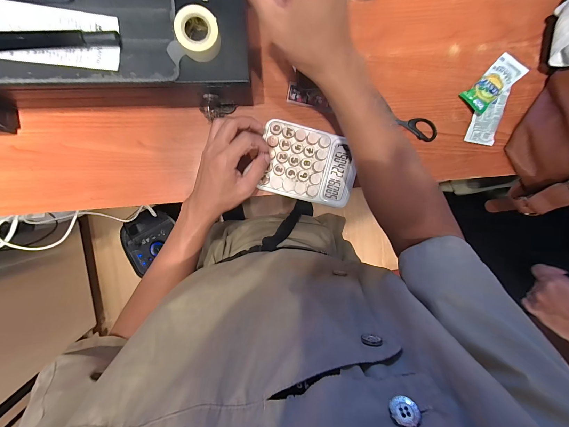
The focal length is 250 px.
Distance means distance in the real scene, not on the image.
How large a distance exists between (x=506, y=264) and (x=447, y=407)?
1.923 ft

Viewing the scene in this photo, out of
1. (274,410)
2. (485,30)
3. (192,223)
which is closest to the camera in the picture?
(274,410)

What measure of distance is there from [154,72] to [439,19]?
451mm

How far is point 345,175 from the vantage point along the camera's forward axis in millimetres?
390

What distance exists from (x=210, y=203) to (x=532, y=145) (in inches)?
21.16

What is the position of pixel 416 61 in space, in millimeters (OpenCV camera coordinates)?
(218, -251, 408)

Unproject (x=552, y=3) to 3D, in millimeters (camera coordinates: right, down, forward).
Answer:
(447, -351, 412)

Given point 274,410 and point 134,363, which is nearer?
point 274,410

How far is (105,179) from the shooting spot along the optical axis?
383mm

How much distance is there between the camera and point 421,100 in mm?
411

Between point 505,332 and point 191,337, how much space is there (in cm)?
26.8

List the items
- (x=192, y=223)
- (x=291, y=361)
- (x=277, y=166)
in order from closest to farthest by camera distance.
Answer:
(x=291, y=361)
(x=192, y=223)
(x=277, y=166)

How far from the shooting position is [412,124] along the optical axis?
41.2 cm

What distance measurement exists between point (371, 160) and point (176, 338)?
27.2cm

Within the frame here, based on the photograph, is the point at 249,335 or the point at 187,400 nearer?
the point at 187,400

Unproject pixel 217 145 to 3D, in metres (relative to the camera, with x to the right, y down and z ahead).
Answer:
(-0.085, -0.086, 0.310)

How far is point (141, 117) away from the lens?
375 mm

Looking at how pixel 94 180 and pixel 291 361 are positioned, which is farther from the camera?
pixel 94 180

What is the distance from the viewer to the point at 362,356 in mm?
193

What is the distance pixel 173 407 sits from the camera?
0.177m

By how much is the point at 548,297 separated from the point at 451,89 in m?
0.351

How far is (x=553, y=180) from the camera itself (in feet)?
1.290

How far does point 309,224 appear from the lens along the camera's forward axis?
46.6cm
